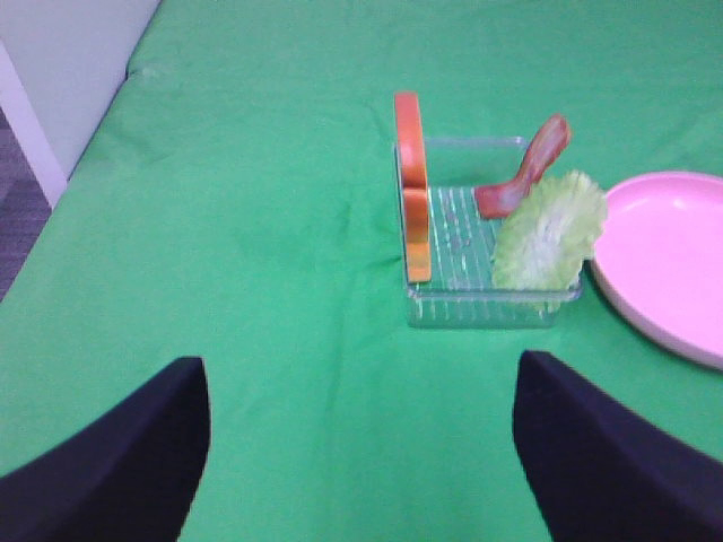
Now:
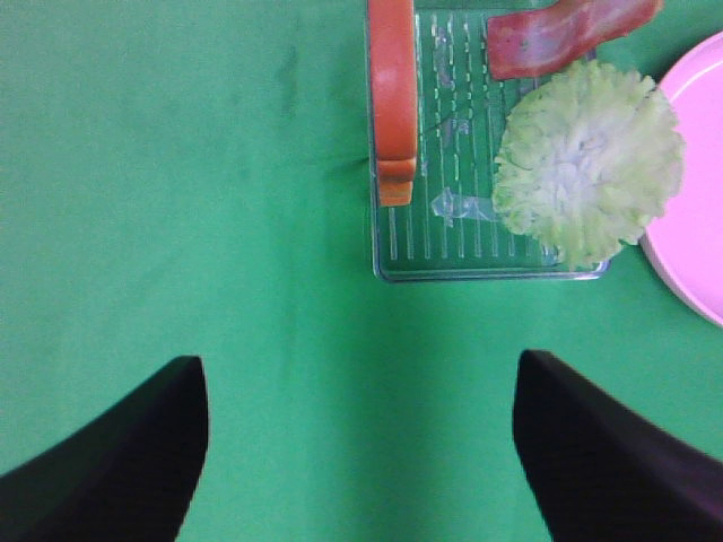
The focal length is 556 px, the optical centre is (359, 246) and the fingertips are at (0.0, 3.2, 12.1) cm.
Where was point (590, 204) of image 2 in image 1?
[559, 256]
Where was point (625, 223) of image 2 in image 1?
[581, 249]
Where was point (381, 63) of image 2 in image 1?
[402, 136]
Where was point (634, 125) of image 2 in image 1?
[574, 200]
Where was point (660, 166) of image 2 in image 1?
[594, 211]
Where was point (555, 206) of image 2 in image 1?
[538, 274]
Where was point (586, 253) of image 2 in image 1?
[564, 285]
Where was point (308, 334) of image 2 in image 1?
[353, 360]
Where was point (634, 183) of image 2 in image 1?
[581, 227]
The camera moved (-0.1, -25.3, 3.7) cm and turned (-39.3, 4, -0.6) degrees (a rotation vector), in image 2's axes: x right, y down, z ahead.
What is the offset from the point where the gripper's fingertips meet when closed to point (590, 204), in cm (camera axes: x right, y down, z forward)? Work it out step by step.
Match in image 1: (559, 256)
Lens distortion: small
Without the rotation = (559, 256) rotated by (39.3, -4, 0.6) degrees = (564, -184)
Disparity in y = -184 - 204 = -388 px
Pixels from centre = -184 - 246 = -430 px
Depth = (focal length * move down - pixels from centre * move ahead) / disparity = (556 * (-25.3) - (-430) * 3.7) / (-388) = (-14066.8 - (-1591)) / (-388) = -12475.8 / (-388) = 32.2 cm
Right of the camera = (x - centre x) * depth / focal length = (590 - 359) * 32.2 / 556 = 13.4 cm
Down from the camera = (y - centre y) * depth / focal length = (204 - 246) * 32.2 / 556 = -2.4 cm
From the fingertips = (right, down, depth) - fingertips = (13.4, -2.4, 32.2) - (0.0, 3.2, 12.1) = (13.4, -5.6, 20.1) cm
Between the fingers? no
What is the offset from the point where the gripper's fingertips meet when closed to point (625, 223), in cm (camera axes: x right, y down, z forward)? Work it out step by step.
Match in image 1: (581, 249)
Lens distortion: small
Without the rotation = (581, 249) rotated by (39.3, -4, 0.6) degrees = (593, -194)
Disparity in y = -194 - 223 = -417 px
Pixels from centre = -194 - 246 = -440 px
Depth = (focal length * move down - pixels from centre * move ahead) / disparity = (556 * (-25.3) - (-440) * 3.7) / (-417) = (-14066.8 - (-1628)) / (-417) = -12438.8 / (-417) = 29.8 cm
Right of the camera ~ 14.1 cm
Down from the camera ~ -1.2 cm
From the fingertips = (right, down, depth) - fingertips = (14.1, -1.2, 29.8) - (0.0, 3.2, 12.1) = (14.1, -4.4, 17.7) cm
Between the fingers? no
